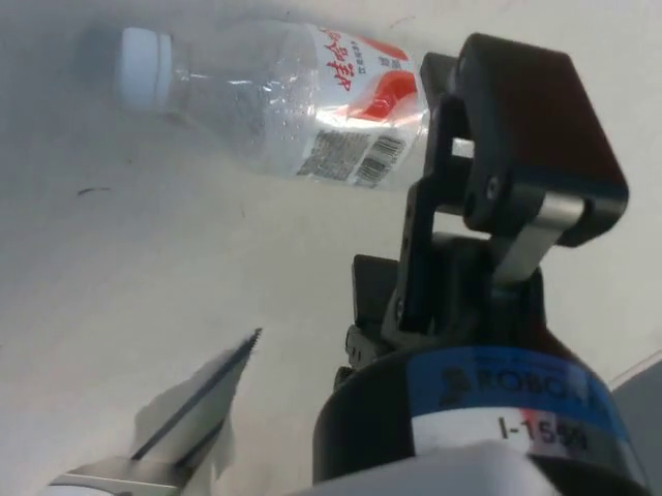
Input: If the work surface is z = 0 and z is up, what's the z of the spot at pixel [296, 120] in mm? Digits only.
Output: 59
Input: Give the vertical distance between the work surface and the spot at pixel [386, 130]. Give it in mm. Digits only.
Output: 63
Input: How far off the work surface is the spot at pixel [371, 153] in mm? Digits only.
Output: 61
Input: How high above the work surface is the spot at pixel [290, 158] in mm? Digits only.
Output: 57
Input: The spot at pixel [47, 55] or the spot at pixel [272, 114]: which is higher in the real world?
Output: spot at pixel [272, 114]
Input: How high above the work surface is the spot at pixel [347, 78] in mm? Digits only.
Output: 52
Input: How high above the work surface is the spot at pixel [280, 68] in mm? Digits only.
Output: 48
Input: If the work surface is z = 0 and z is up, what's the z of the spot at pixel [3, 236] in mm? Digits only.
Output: 0
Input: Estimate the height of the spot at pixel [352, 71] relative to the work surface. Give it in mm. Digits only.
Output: 49
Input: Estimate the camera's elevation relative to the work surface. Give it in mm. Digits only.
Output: 274
